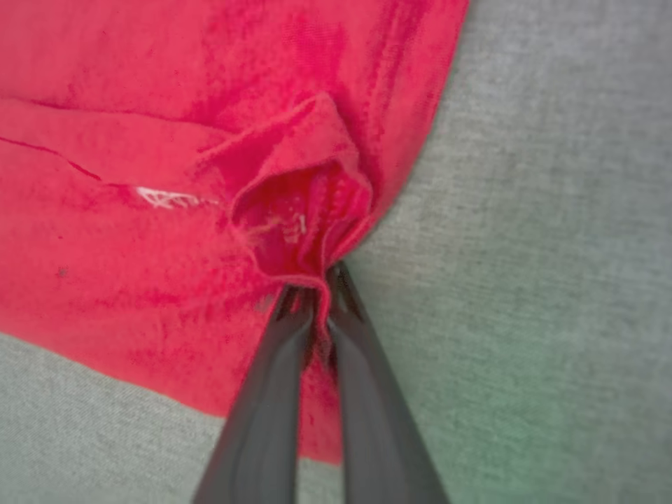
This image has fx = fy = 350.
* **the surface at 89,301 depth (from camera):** 11 cm
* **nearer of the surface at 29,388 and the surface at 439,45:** the surface at 439,45
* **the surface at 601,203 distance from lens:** 8 cm
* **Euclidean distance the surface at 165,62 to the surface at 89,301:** 8 cm
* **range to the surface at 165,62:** 10 cm
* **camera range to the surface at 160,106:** 10 cm
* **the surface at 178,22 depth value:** 10 cm
